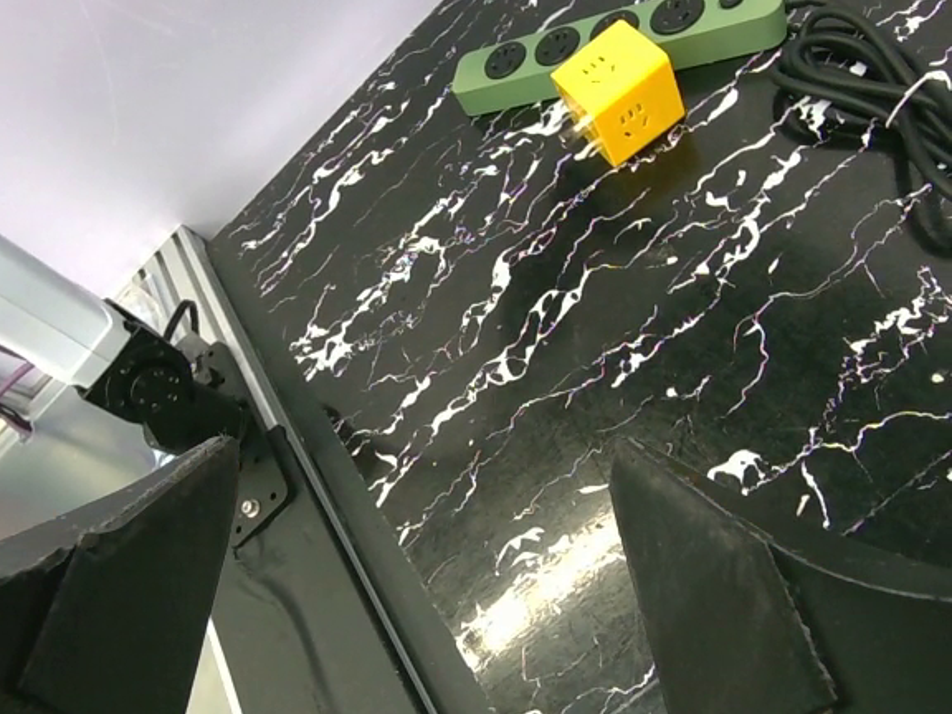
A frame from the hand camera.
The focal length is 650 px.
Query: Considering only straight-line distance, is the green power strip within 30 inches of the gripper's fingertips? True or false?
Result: true
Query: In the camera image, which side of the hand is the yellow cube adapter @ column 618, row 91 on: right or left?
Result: right
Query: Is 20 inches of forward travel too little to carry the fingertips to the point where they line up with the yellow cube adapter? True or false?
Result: false
